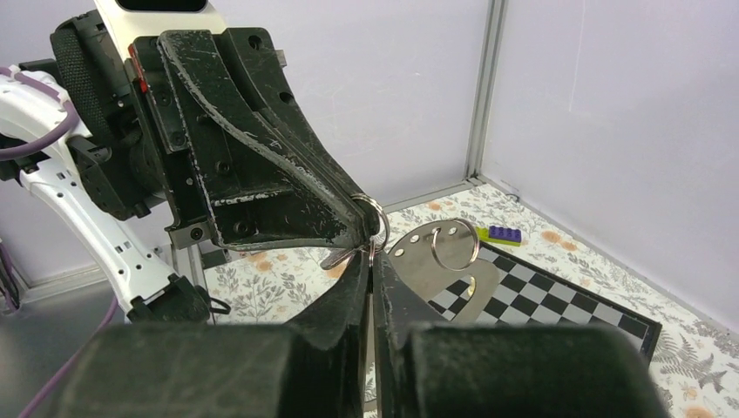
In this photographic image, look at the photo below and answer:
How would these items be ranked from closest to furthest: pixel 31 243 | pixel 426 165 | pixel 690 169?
pixel 690 169
pixel 31 243
pixel 426 165

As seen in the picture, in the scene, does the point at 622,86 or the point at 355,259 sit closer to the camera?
the point at 355,259

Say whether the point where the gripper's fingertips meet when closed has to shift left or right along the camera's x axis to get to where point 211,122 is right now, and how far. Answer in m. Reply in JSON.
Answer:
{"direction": "left", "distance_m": 0.073}

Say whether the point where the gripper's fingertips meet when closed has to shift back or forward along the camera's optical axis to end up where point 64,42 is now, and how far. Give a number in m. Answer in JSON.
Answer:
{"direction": "forward", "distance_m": 0.054}

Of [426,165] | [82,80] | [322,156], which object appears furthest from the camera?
[426,165]

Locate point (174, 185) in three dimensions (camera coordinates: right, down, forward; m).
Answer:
(-0.095, -0.014, 0.179)

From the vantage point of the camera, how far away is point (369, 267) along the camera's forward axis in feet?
0.410

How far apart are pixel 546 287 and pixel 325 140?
51.5cm

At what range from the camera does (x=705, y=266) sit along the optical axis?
0.607 m

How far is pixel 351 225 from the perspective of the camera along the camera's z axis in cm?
13.7

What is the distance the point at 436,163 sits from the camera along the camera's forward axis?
0.983 meters

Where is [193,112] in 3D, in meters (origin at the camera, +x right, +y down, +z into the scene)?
(-0.080, -0.045, 0.167)

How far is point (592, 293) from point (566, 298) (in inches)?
2.08

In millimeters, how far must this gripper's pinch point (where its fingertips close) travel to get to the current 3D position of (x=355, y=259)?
18

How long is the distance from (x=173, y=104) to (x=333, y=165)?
79 millimetres

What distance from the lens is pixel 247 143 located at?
15.1cm

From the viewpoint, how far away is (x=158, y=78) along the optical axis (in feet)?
0.532

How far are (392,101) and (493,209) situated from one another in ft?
1.104

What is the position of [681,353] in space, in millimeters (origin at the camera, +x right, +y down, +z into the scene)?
(457, 208, 551)

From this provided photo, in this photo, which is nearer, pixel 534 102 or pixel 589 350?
pixel 589 350

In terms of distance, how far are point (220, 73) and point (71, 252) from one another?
712mm

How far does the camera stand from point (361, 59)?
75.2cm

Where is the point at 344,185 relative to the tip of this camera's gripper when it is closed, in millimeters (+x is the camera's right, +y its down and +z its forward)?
(-10, -29, -3)

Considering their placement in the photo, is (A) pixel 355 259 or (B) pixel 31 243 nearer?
(A) pixel 355 259

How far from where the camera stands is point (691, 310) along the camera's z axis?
619 millimetres

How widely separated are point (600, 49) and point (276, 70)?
27.30 inches

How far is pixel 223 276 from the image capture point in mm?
690
